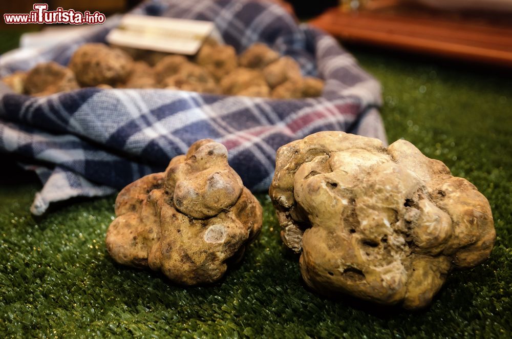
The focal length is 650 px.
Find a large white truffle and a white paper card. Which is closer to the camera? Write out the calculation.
Large white truffle: at (377, 217), depth ≈ 32.4 cm
White paper card: at (161, 34), depth ≈ 55.3 cm
Compare the depths: 32.4 < 55.3
Closer: large white truffle
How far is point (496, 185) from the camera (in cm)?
43.3
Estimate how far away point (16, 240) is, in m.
0.41
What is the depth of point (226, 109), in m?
0.46
